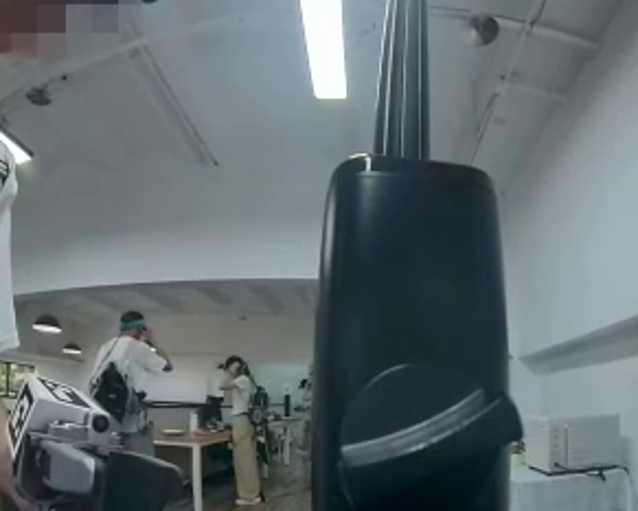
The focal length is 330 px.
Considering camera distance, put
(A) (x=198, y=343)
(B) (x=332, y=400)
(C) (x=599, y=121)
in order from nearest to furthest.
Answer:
1. (B) (x=332, y=400)
2. (C) (x=599, y=121)
3. (A) (x=198, y=343)

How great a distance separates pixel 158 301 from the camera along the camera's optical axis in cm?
561.7

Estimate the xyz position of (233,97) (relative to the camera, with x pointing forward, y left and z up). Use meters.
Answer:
(2.989, 0.756, 1.358)

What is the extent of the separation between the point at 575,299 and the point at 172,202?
156.54 inches

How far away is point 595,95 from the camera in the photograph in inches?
62.88

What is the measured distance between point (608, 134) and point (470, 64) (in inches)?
46.78

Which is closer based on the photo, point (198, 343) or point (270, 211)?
point (270, 211)

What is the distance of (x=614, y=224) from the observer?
135.5 centimetres

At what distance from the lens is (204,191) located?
3.861 metres

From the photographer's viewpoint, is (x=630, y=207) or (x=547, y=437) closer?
(x=547, y=437)

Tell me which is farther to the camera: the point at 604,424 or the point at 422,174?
the point at 604,424

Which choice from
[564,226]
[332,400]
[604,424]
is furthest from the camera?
[564,226]

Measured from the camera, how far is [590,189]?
161.9 centimetres

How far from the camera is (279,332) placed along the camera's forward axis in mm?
5329

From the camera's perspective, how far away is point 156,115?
10.522ft

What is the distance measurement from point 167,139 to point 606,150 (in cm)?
375.2

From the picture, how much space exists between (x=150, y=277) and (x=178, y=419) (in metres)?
1.517

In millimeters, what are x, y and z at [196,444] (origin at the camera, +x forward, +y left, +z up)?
(2533, 1124, -1489)

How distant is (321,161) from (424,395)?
3.729 metres

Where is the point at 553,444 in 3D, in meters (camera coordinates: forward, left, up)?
(1.058, -1.039, -0.805)

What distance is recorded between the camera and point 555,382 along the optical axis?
1829 mm

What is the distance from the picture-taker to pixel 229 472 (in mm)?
3785

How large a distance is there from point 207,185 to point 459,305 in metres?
4.090
